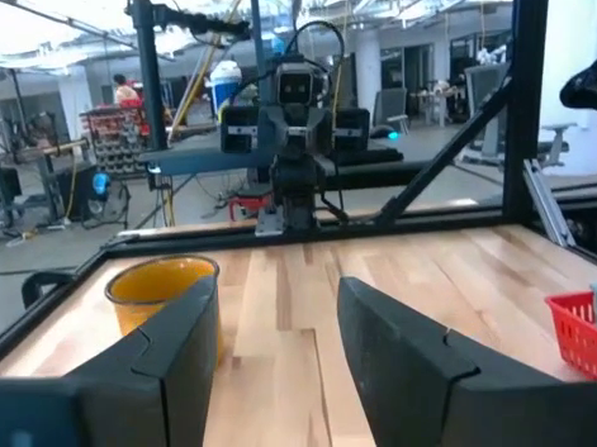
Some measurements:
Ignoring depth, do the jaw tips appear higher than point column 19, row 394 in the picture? Yes.
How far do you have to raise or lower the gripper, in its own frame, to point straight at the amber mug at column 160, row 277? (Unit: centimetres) 15.4 cm down.
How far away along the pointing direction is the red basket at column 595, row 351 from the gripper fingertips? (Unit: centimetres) Roughly 16.6 cm.
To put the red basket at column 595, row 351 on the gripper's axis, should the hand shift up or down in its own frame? Down.
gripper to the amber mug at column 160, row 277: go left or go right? Left.
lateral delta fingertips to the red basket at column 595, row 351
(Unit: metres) 0.262 m right.
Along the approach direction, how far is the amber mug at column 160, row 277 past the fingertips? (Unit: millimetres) Roughly 304 mm.
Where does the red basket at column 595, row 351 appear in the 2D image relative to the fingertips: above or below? Below.
